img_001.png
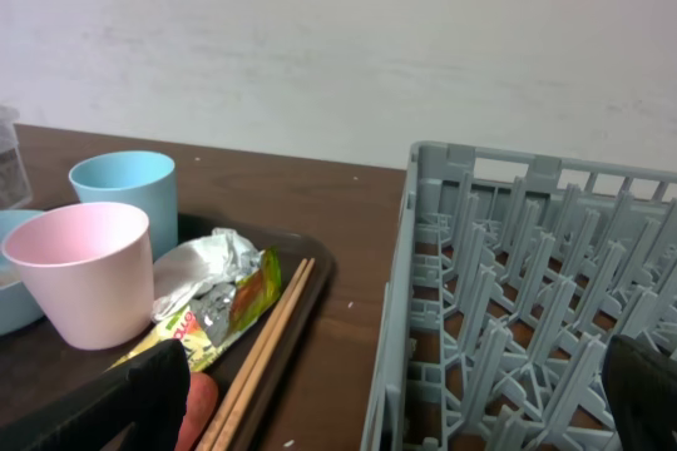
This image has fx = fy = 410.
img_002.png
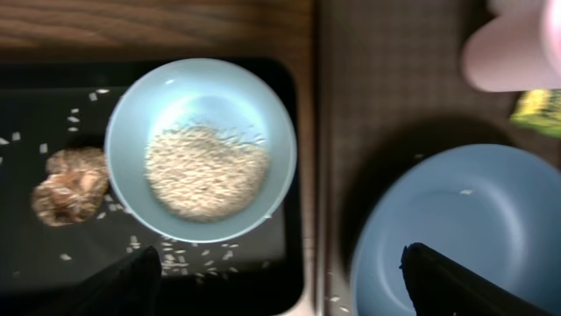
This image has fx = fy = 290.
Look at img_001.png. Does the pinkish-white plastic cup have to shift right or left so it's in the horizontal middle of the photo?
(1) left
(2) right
(2) right

